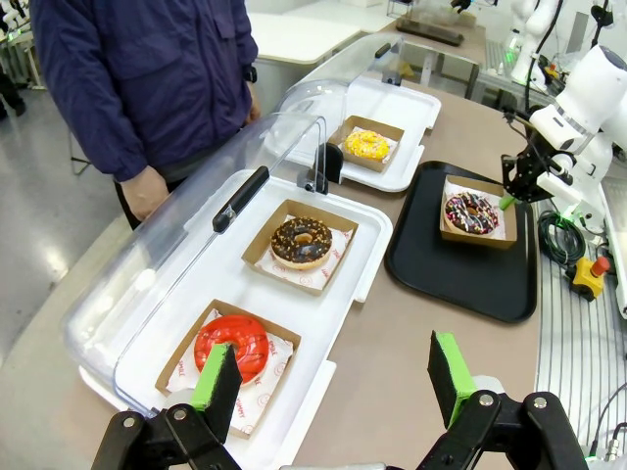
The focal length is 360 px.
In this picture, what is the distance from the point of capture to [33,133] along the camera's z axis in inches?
90.98

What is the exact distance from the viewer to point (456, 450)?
7.3cm

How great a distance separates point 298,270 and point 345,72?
44.7cm

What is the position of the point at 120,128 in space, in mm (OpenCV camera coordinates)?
(-304, -177, 486)

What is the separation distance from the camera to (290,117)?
0.472 metres

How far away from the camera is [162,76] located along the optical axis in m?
0.514

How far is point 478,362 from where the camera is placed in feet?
1.432

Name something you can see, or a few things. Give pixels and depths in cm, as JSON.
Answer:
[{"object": "brown counter", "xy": [392, 334], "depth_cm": 46.6}, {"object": "white tray", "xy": [358, 269], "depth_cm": 53.2}]

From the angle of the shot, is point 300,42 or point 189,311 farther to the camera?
point 300,42

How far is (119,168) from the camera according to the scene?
51.6 centimetres

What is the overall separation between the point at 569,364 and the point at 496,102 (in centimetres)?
190.8

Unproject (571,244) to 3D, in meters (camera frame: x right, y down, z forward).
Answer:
(0.690, 0.011, 0.773)

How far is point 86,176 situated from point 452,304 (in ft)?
7.377

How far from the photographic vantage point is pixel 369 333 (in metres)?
0.466

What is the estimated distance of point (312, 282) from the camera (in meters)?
0.510

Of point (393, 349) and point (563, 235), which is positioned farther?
point (563, 235)

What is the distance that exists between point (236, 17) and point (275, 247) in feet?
1.692

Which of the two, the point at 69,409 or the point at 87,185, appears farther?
the point at 87,185
